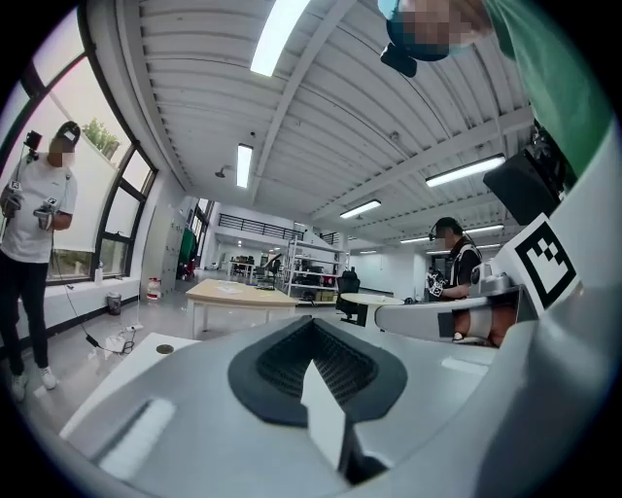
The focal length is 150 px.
Prompt: Range to the surface at 374,217?
Response: 4.17 metres

Prompt: Is the distance from the camera to the surface at 262,295 smaller than the distance from the camera to the surface at 413,162?
Response: Yes

Prompt: Tell me the distance from the viewpoint to the surface at 423,275.
Response: 4.39 metres

Prompt: Give me the depth of the surface at 225,168.
Response: 2.54 metres

Prompt: In this picture, how far from the camera is the surface at 235,124?
Response: 1.55 metres

Prompt: From the camera, how far is the surface at 255,250?
Response: 4.83 metres

